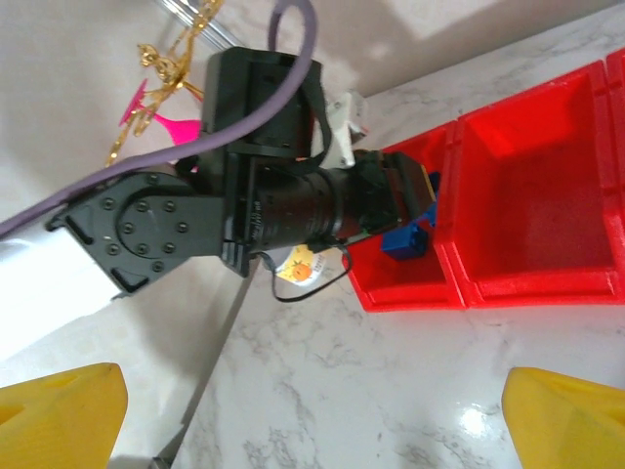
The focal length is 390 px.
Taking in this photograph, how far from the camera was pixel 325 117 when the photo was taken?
242 millimetres

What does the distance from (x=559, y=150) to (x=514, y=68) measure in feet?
0.518

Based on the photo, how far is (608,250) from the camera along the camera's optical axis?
0.295 metres

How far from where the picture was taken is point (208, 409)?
0.610 meters

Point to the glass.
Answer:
(181, 125)

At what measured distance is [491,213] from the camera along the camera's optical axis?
1.213 feet

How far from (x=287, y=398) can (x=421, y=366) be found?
0.652 feet

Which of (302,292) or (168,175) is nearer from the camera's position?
(168,175)

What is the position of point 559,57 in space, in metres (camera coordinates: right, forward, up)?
(0.272, 0.420, 0.199)

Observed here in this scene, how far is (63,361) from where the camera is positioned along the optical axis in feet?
1.901

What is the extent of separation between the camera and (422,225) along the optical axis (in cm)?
43.6

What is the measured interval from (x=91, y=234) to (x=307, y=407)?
35.3 centimetres

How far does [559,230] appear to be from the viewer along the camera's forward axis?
13.04 inches

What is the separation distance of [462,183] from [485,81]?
0.226m

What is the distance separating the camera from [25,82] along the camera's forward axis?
0.544 metres

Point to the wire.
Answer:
(227,135)

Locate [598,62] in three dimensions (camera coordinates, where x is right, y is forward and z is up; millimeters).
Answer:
(219, 291, 134)

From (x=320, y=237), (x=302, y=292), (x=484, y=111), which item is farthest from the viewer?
(x=302, y=292)

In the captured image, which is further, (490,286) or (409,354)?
(409,354)
